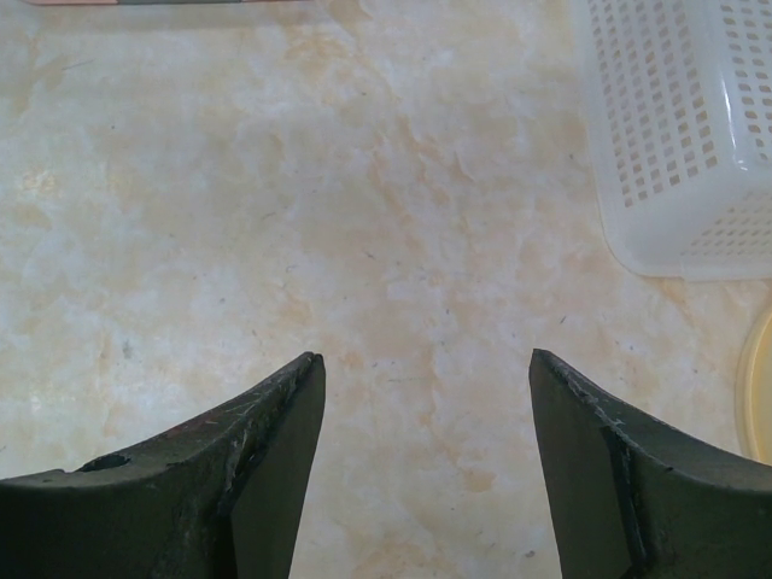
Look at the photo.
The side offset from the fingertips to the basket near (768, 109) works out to 21.0 centimetres to the right.
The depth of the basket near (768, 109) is 32.3 centimetres.
